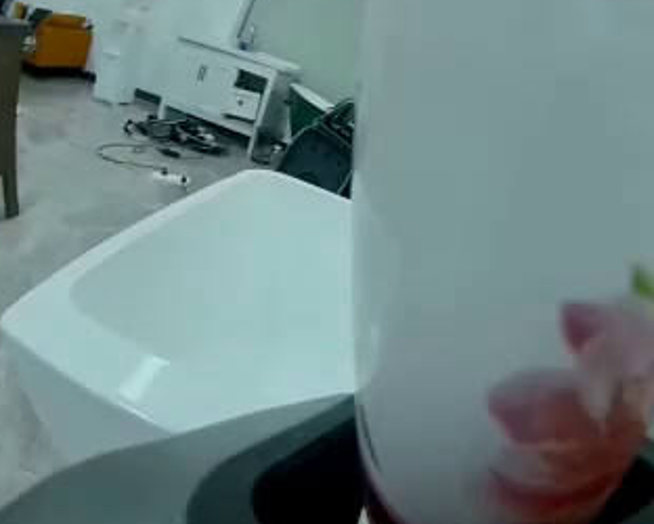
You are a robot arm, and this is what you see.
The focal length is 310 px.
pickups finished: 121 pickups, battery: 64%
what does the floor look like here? a grey, mottled floor
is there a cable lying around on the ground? yes, there's a dark cable on the ground.
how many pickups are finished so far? 121 pickups
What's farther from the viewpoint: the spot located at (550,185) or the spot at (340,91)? the spot at (340,91)
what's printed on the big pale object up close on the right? it has a pinkish-red flower printed on it.
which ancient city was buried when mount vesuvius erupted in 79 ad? pompeii was buried by that eruption, along with nearby herculaneum.
